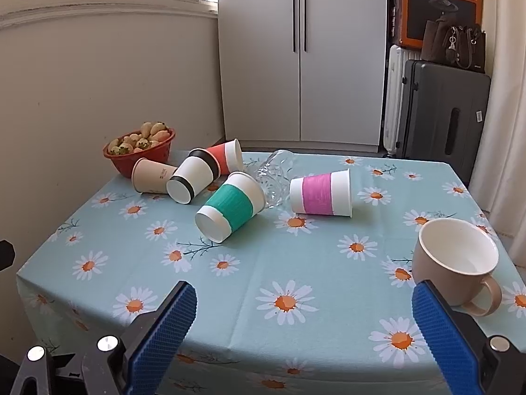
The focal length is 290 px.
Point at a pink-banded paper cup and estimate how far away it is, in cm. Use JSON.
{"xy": [325, 195], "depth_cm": 41.7}
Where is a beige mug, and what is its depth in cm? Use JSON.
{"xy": [452, 254], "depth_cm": 32.1}
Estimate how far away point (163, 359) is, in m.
0.08
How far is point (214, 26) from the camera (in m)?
1.46
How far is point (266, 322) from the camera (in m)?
0.29
